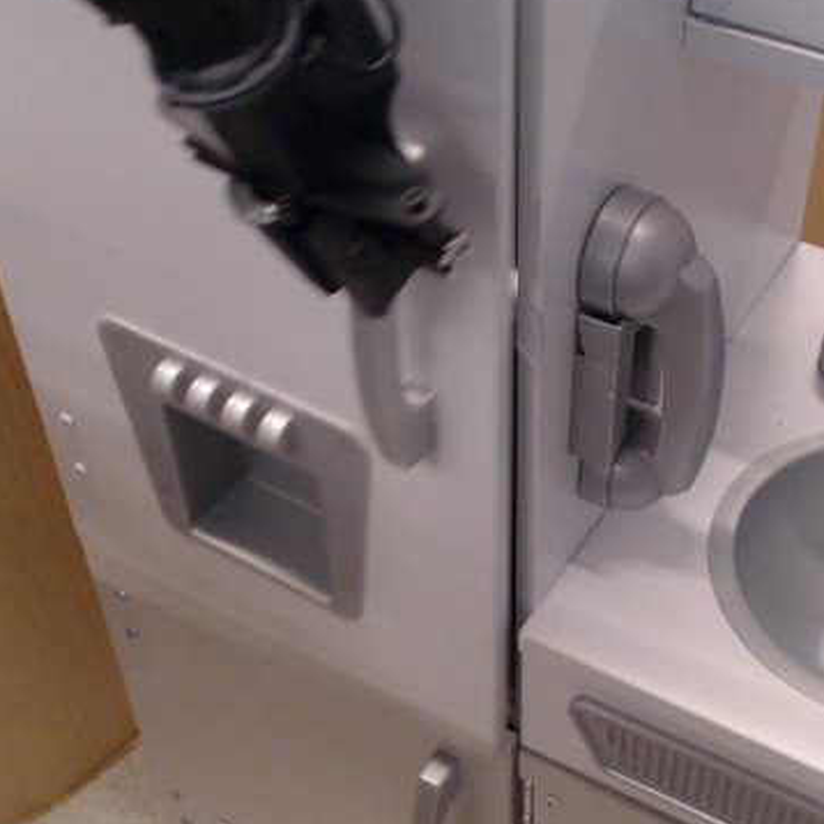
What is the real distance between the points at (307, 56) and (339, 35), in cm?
1.2
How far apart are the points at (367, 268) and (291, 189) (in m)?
0.034
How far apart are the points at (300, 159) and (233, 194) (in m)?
0.043
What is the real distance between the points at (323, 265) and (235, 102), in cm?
10.0
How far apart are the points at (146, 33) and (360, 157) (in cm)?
6.8
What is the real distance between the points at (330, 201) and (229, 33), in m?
0.056
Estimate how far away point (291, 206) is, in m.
0.414
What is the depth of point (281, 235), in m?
0.417
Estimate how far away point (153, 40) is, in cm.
33.4
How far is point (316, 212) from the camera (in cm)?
40.7
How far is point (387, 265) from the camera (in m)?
0.428
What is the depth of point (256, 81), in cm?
34.0
